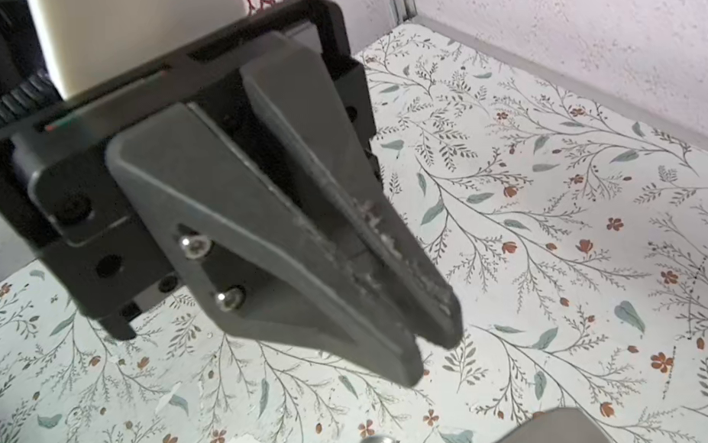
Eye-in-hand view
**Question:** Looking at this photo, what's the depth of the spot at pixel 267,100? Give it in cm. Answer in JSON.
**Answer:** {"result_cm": 13.2}

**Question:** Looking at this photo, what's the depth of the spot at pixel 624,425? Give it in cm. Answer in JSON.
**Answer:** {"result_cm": 36.2}

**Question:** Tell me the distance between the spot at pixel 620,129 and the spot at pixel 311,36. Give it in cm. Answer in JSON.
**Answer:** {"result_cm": 50.7}

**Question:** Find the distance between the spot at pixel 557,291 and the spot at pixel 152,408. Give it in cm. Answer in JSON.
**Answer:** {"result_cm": 38.9}

